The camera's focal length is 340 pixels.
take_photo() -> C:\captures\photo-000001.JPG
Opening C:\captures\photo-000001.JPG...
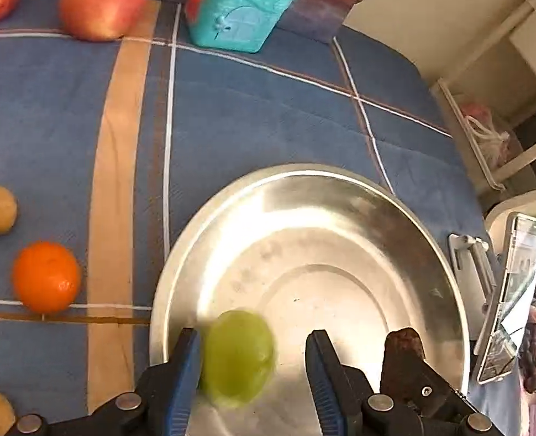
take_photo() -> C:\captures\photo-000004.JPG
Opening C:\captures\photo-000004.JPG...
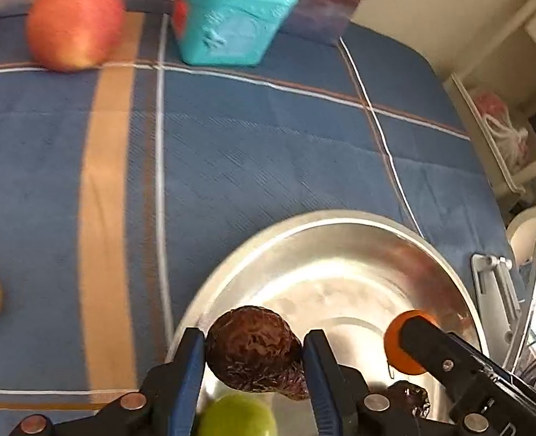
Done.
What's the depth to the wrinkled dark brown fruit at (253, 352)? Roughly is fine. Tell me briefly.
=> Maybe 11 cm.
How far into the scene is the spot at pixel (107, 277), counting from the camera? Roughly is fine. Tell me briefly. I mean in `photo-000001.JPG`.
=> Its depth is about 17 cm.
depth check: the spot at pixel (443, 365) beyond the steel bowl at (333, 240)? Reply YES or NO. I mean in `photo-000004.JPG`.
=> NO
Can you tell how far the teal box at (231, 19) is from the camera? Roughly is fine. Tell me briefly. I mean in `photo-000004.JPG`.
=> It's 22 cm away.
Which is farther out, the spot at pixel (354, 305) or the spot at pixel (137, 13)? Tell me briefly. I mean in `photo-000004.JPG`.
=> The spot at pixel (137, 13) is further away.
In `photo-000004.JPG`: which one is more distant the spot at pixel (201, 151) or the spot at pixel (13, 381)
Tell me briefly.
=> It's the spot at pixel (201, 151).
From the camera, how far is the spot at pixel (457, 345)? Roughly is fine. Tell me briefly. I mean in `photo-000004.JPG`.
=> Estimated at 13 cm.
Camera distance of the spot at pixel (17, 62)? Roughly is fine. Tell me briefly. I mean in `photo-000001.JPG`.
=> About 19 cm.
